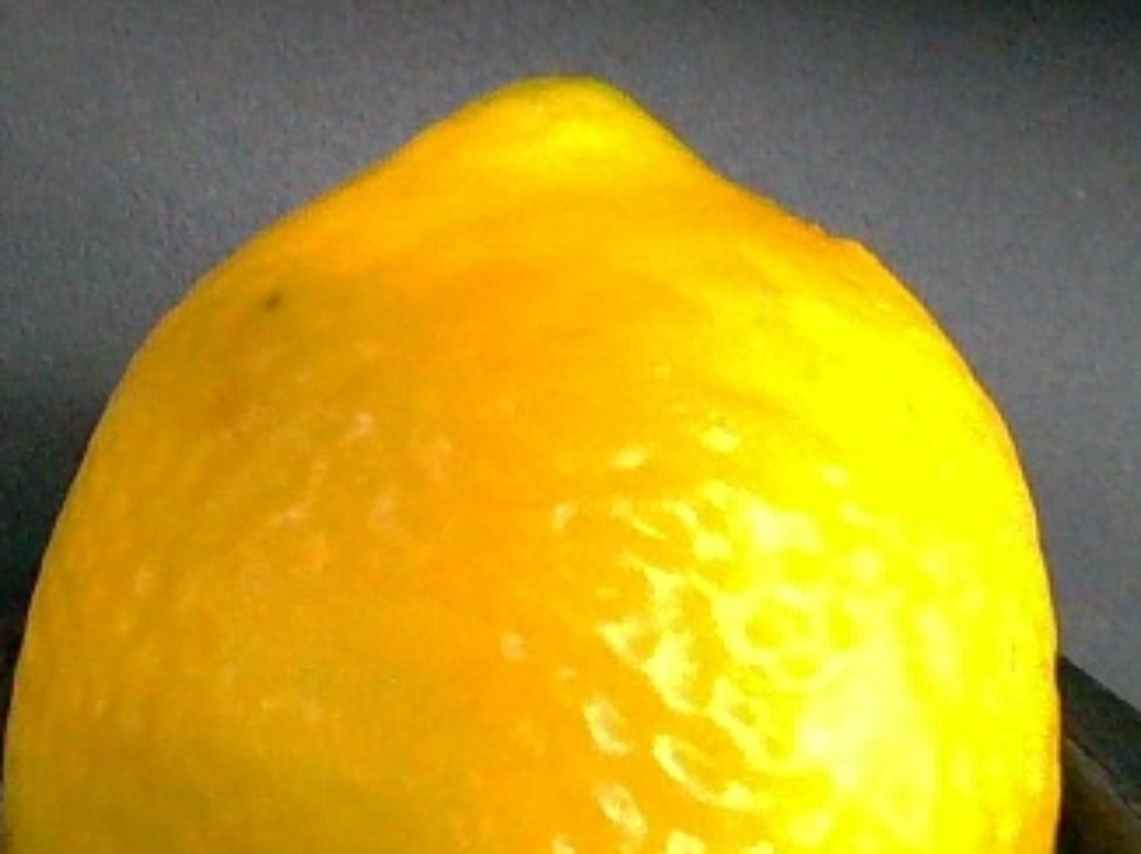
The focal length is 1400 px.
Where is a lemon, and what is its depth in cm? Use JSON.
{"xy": [533, 747], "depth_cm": 6.1}
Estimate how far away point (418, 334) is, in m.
0.067
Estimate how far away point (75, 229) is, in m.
0.121
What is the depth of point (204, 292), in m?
0.079
